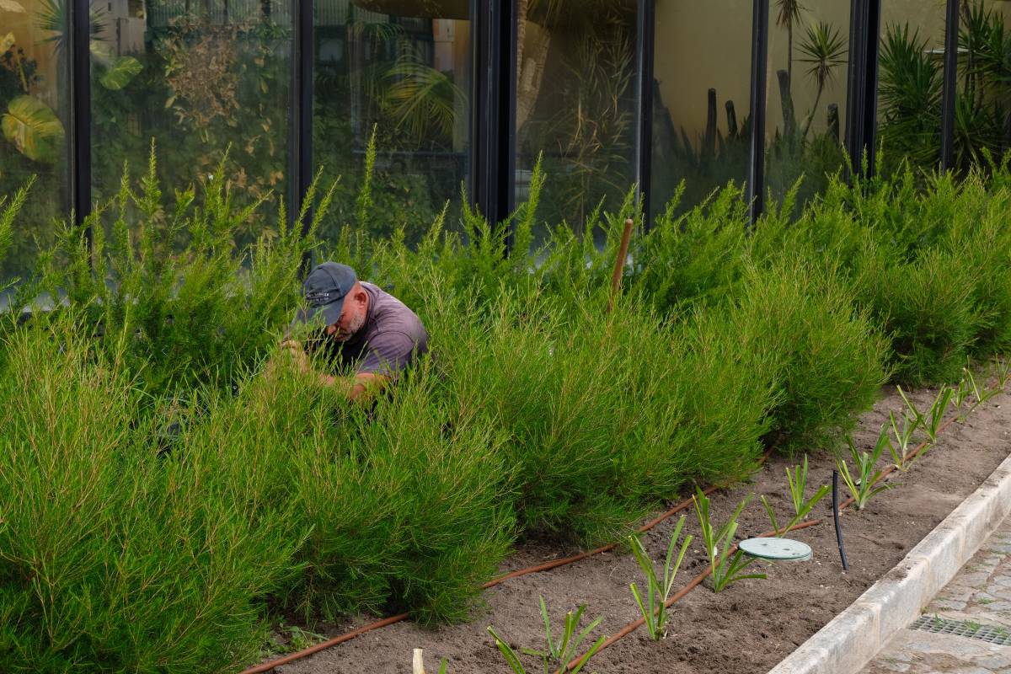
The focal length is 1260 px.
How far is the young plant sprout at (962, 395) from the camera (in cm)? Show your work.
Edges: (969, 370), (957, 420)
Actual span ~ 34.3 cm
Span in the image = sqrt((969 - 957)**2 + (420 - 370)**2) = 51 px
Distance from the camera = focal length * actual span / span in the image = 1260 * 34.3 / 51 = 847.4 cm
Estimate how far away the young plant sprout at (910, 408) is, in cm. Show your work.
Edges: (895, 388), (924, 424)
Actual span ~ 26.9 cm
Span in the image = sqrt((924 - 895)**2 + (424 - 388)**2) = 46 px
Distance from the camera = focal length * actual span / span in the image = 1260 * 26.9 / 46 = 736.8 cm
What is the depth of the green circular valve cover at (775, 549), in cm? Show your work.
Edges: (738, 547), (811, 550)
Actual span ~ 32.2 cm
Span in the image = sqrt((811 - 738)**2 + (550 - 547)**2) = 73 px
Distance from the camera = focal length * actual span / span in the image = 1260 * 32.2 / 73 = 555.8 cm
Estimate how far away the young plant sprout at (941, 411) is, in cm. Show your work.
Edges: (948, 386), (927, 439)
Actual span ~ 33.7 cm
Span in the image = sqrt((948 - 927)**2 + (439 - 386)**2) = 57 px
Distance from the camera = focal length * actual span / span in the image = 1260 * 33.7 / 57 = 744.9 cm
